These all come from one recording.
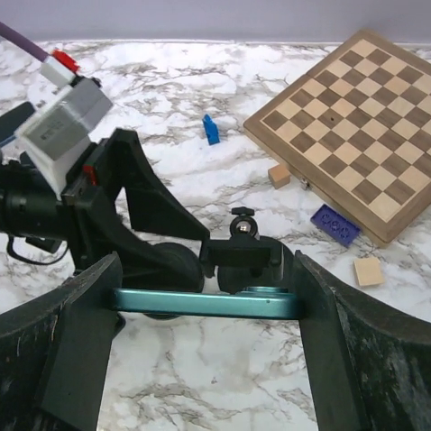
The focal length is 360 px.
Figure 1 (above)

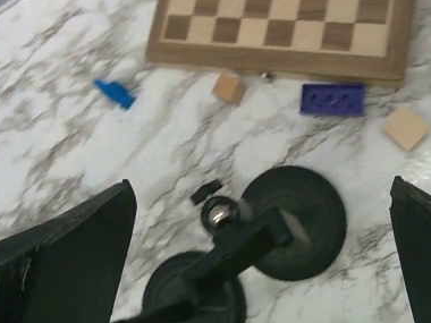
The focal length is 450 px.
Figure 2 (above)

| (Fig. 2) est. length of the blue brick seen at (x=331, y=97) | 6.3 cm |
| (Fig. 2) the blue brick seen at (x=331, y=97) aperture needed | 3.3 cm |
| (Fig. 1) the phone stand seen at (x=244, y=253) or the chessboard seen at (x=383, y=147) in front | the phone stand |
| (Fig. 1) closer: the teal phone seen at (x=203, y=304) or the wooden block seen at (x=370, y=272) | the teal phone |
